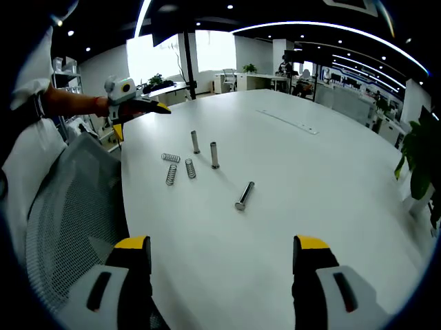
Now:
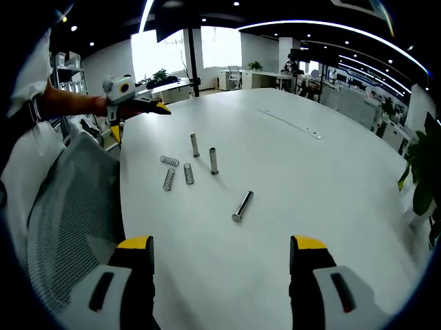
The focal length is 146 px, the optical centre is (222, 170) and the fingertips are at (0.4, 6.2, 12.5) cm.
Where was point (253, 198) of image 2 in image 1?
[254, 188]
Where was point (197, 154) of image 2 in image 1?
[197, 151]
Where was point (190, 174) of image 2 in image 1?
[192, 169]
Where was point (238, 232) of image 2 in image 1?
[240, 223]
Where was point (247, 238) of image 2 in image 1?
[249, 231]
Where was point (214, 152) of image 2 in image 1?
[215, 146]
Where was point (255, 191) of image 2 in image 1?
[256, 182]
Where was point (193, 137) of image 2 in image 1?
[193, 134]
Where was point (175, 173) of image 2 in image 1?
[177, 169]
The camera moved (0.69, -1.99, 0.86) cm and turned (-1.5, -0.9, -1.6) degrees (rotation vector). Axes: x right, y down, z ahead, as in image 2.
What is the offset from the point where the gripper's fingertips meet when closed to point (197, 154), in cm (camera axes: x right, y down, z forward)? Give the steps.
In image 1: (197, 151)
Lens distortion: small
Without the rotation = (197, 151) rotated by (1.5, 0.9, 1.6) degrees = (200, 146)
Parallax in y = 146 - 154 = -8 px, too small to triangulate
Depth ≈ 34.2 cm
Right of the camera ≈ -6.1 cm
Down from the camera ≈ -3.9 cm
From the fingertips = (right, down, depth) - fingertips = (-6.1, -3.9, 34.2) - (0.4, 6.2, 12.5) = (-6.5, -10.1, 21.7) cm
Between the fingers? no
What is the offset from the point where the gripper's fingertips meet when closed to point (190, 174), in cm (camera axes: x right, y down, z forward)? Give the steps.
In image 1: (192, 169)
Lens distortion: small
Without the rotation = (192, 169) rotated by (1.5, 0.9, 1.6) degrees = (194, 164)
Parallax in y = 164 - 174 = -10 px
Pixels from centre = 164 - 170 = -6 px
Depth = (focal length · move down - pixels from centre · move ahead) / parallax = (146 · (-1.99) - (-6) · 0.86) / (-10) = (-290.54 - (-5.16)) / (-10) = -285.38 / (-10) = 28.5 cm
Right of the camera ≈ -6.5 cm
Down from the camera ≈ 0.8 cm
From the fingertips = (right, down, depth) - fingertips = (-6.5, 0.8, 28.5) - (0.4, 6.2, 12.5) = (-6.9, -5.4, 16.0) cm
Between the fingers? no
